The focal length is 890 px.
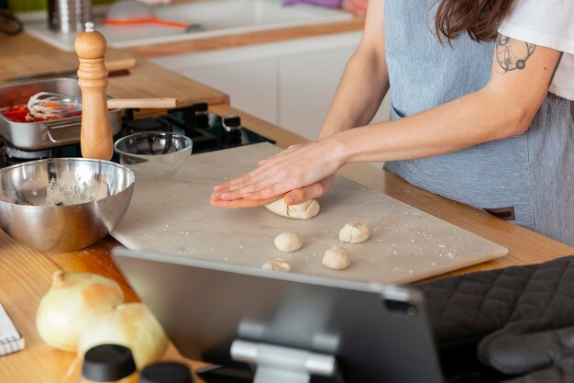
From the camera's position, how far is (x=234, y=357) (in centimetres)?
85

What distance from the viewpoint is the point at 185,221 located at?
132 cm

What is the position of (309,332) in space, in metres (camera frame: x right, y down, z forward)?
(0.02, 0.13, 0.79)

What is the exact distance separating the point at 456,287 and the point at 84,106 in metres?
0.65

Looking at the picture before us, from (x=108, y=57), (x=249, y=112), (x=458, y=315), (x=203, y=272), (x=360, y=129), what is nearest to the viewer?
(x=203, y=272)

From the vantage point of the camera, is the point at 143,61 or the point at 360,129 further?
the point at 143,61

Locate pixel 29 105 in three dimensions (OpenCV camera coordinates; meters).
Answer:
(-0.47, -0.16, 1.62)

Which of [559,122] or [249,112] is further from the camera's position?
[249,112]

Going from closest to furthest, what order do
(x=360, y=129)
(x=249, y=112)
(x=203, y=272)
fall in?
(x=203, y=272) → (x=360, y=129) → (x=249, y=112)

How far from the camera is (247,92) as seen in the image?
276 centimetres

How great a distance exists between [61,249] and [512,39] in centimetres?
70

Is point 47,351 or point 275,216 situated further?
point 275,216

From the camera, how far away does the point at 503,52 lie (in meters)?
1.27

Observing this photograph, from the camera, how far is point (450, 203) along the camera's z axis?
1448mm

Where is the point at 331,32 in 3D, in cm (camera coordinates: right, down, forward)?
(14, -51, 285)

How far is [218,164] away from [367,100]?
0.31 meters

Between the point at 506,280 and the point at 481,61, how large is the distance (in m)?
0.55

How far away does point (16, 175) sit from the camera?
1282mm

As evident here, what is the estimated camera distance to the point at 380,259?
3.88 feet

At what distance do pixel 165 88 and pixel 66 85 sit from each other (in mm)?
294

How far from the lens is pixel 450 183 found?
5.04 ft

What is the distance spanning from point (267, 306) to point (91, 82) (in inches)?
25.9

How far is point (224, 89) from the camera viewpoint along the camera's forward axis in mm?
2719
